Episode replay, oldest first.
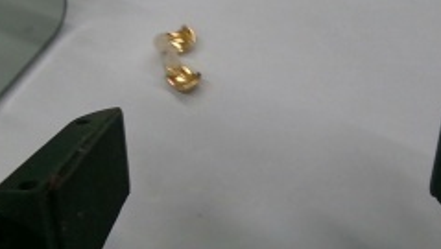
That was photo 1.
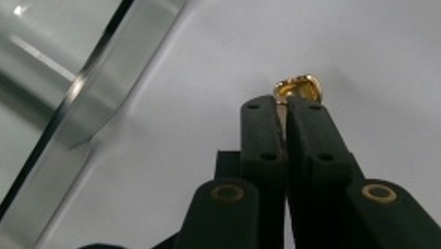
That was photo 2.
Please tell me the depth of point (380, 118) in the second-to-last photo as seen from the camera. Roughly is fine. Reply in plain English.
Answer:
The camera is 6 inches from point (380, 118) in the second-to-last photo.
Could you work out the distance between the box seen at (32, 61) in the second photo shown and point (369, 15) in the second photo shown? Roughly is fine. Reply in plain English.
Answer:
Around 4 inches, point to point.
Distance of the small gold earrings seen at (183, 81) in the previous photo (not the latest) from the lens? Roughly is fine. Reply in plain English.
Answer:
About 6 inches from the camera.
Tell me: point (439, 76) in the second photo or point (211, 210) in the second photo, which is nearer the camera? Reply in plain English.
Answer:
That would be point (211, 210) in the second photo.
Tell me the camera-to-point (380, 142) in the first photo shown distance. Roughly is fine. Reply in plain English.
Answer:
The depth is 5 inches.
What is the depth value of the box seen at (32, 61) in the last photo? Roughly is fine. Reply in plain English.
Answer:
5 inches.
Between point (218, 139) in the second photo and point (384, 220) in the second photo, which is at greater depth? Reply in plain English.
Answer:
The more distant is point (218, 139) in the second photo.
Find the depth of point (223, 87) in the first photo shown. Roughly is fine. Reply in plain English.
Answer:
6 inches.
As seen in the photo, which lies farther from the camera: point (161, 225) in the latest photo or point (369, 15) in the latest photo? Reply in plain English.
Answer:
The farther one is point (161, 225) in the latest photo.
